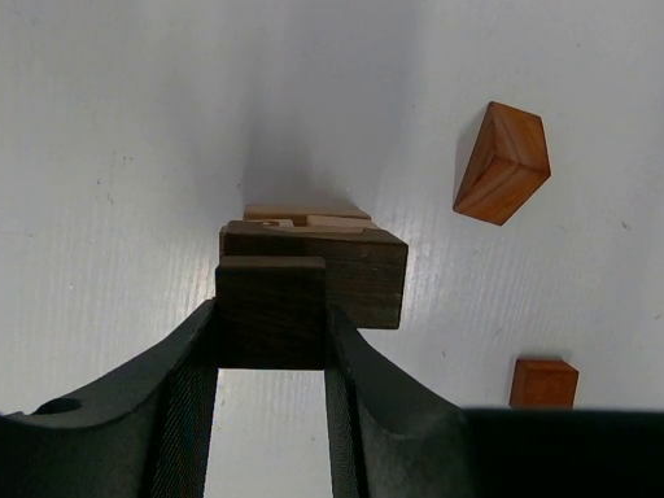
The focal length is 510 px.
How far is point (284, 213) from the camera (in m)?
0.24
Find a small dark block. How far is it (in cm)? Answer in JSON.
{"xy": [271, 304], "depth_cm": 14.0}
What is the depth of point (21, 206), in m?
0.26
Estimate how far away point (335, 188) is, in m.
0.26
